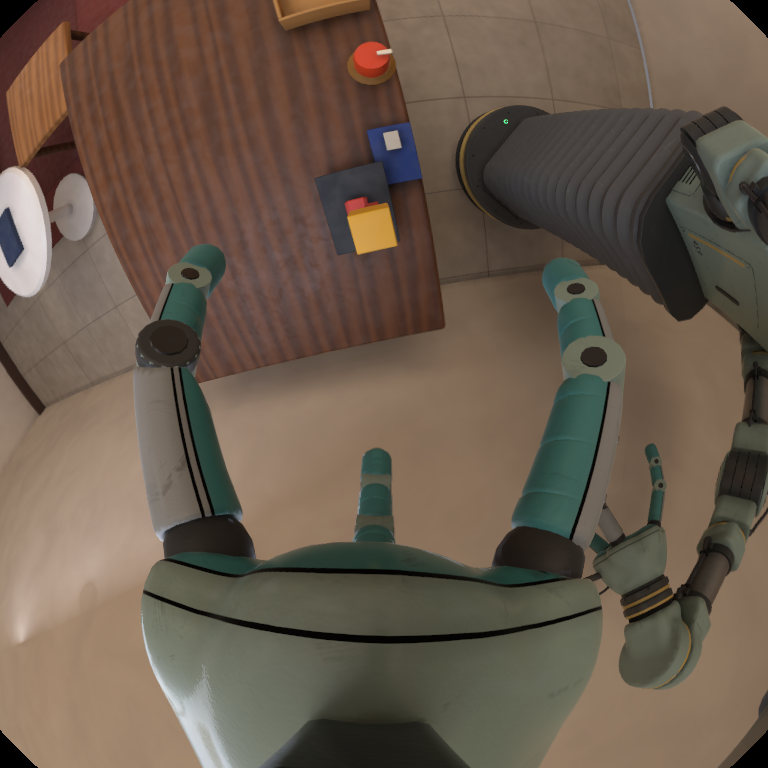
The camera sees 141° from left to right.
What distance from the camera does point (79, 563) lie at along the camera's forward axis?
63.7 centimetres

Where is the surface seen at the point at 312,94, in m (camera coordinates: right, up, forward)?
(-0.149, 0.603, 0.437)

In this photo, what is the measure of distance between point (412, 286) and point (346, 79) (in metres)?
0.528

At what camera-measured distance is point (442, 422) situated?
0.864 metres

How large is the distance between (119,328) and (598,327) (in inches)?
95.28

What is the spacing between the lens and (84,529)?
762mm

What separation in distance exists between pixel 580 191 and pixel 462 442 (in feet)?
2.190

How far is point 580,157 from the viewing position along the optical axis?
1.535 ft

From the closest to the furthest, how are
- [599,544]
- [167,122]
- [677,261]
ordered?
[599,544] < [677,261] < [167,122]

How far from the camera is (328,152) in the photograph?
531mm

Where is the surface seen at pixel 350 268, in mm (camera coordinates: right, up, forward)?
(-81, 279, 715)

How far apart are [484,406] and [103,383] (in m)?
2.757

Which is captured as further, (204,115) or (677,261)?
(204,115)

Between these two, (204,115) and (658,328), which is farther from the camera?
(658,328)

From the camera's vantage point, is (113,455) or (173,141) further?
(113,455)

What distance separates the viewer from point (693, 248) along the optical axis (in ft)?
0.995

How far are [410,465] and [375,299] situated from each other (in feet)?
1.422

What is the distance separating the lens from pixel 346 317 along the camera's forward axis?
80.3 centimetres

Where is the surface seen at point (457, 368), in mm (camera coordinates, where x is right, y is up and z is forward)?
(246, 52, 1022)

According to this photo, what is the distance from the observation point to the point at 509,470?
2.289 ft

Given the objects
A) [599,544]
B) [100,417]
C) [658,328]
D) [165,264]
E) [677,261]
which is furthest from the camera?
[100,417]

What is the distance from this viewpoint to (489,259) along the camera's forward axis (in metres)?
1.448

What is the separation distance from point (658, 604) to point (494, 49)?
5.901 feet
